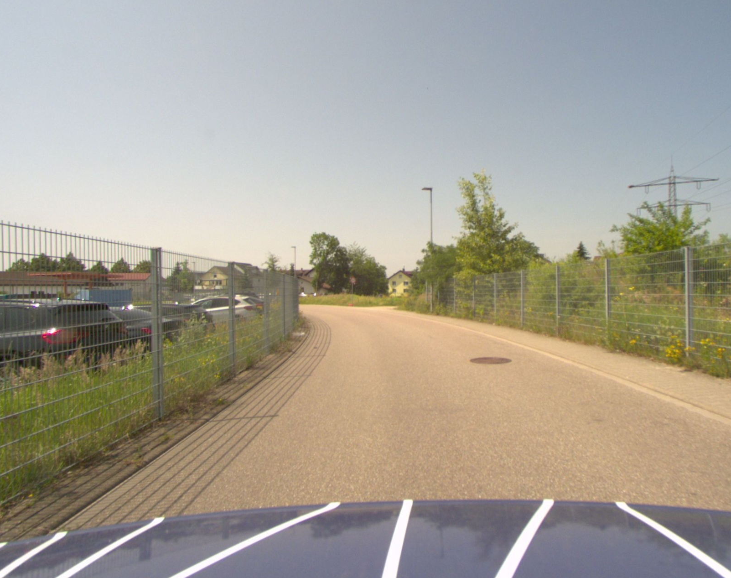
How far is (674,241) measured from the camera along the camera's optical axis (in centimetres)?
1527

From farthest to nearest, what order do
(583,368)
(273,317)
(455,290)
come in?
1. (455,290)
2. (273,317)
3. (583,368)

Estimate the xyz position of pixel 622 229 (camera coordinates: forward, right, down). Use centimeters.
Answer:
(1687, 1118, -260)

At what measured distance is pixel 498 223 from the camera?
19.4 m

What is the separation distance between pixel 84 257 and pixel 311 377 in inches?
194

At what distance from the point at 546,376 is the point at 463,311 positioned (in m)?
13.1

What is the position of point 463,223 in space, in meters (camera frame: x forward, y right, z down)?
(19.96, 4.92, -3.23)

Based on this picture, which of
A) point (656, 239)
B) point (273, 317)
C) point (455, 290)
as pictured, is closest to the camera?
point (273, 317)

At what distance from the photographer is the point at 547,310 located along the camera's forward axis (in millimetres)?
13851

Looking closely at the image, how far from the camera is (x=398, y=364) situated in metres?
9.35

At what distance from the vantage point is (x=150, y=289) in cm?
516

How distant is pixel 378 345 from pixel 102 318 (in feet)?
29.4

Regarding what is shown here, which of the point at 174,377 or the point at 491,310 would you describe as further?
the point at 491,310

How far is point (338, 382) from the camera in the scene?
775cm

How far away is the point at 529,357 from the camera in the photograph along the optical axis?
9.31m

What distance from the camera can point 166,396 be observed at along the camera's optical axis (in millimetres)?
5617

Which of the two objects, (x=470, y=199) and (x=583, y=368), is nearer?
(x=583, y=368)

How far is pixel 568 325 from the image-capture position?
10889 millimetres

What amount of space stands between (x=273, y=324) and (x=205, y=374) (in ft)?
15.1

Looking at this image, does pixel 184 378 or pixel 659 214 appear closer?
pixel 184 378

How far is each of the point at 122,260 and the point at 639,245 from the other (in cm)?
1807

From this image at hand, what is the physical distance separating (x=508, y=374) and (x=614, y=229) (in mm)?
13888

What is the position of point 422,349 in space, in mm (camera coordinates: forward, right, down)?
(11370, 1667, 1673)
